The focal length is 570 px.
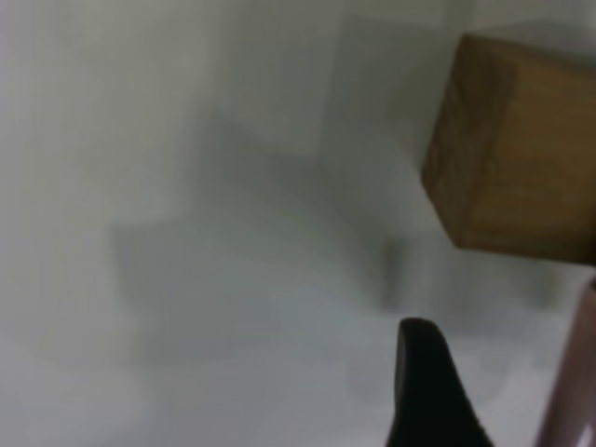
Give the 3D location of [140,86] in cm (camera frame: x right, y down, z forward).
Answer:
(-3.6, -3.1, 12.4)

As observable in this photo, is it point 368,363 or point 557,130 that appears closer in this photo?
point 557,130

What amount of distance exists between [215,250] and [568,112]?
0.084 m

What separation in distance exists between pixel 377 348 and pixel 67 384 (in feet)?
0.282

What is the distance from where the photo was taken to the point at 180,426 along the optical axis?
16.6 cm

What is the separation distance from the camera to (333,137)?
0.130 meters

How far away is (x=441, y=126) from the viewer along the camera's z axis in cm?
12.6

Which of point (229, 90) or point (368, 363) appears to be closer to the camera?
point (229, 90)

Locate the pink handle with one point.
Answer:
[571, 382]

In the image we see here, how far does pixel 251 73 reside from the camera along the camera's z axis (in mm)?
123

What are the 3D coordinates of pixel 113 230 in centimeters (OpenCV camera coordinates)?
(-4.6, 0.0, 13.9)

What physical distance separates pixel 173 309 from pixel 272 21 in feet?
0.249

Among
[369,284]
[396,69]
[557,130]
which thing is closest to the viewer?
[557,130]

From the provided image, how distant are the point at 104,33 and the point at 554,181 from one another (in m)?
0.094

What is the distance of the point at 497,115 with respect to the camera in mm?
101

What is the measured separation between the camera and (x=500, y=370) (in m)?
0.159

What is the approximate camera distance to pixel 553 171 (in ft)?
0.342

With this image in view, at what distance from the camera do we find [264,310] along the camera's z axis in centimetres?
15.0
